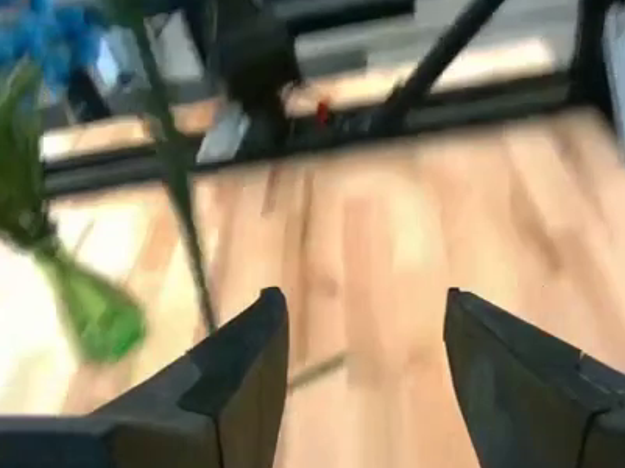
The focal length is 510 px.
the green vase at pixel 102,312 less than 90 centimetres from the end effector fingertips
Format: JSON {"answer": true}
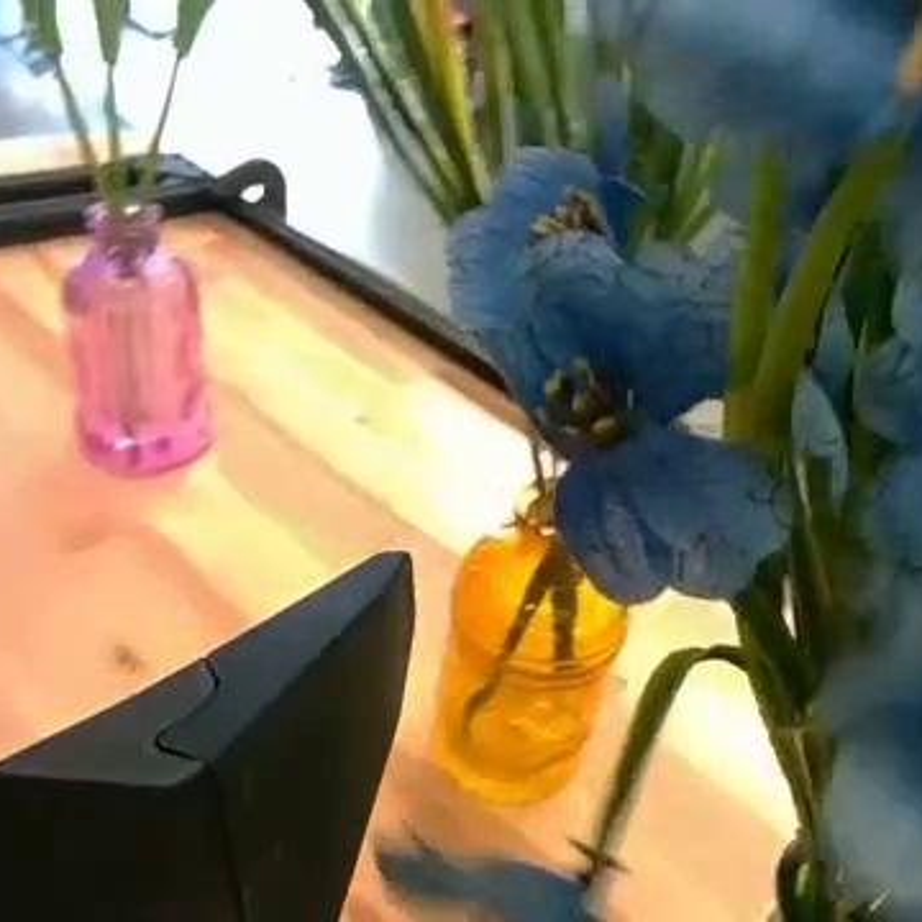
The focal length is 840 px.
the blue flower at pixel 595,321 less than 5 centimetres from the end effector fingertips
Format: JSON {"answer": true}
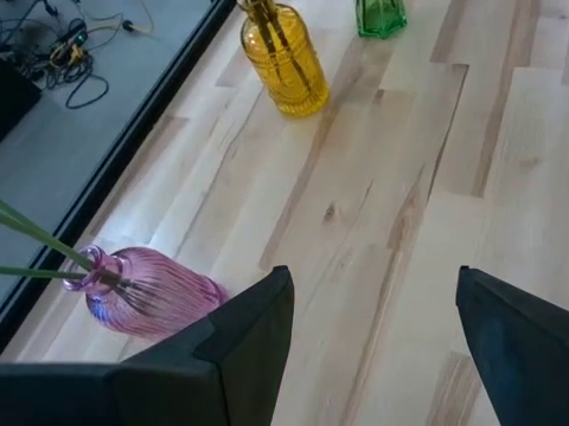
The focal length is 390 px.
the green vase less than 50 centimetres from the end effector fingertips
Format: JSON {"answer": true}
